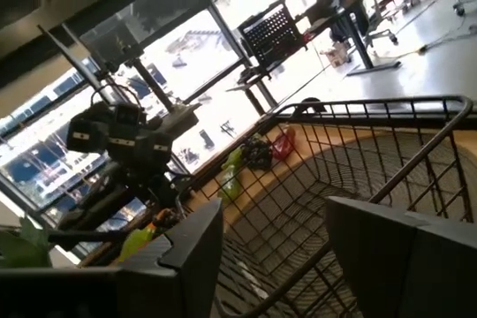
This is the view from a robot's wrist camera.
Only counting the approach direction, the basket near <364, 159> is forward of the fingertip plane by 11.9 in.
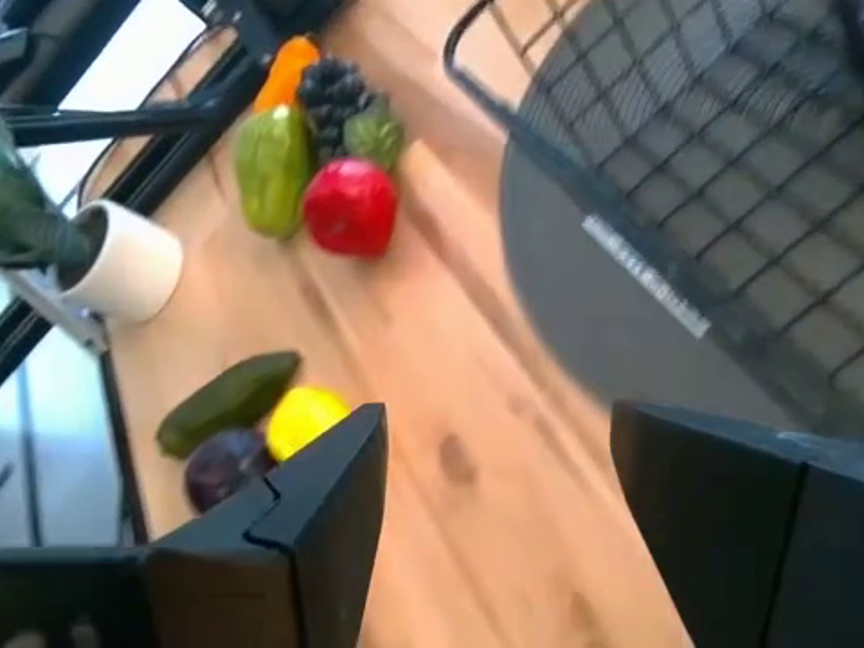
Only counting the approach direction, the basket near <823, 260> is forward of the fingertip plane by 6.9 in.
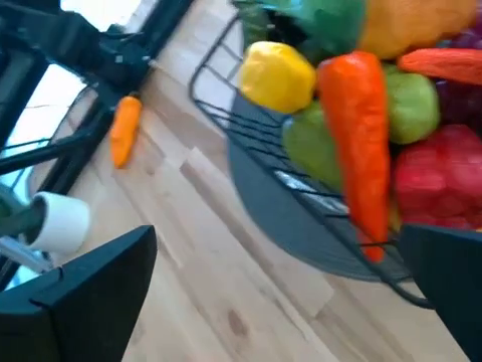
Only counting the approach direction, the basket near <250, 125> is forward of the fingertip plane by 12.8 in.
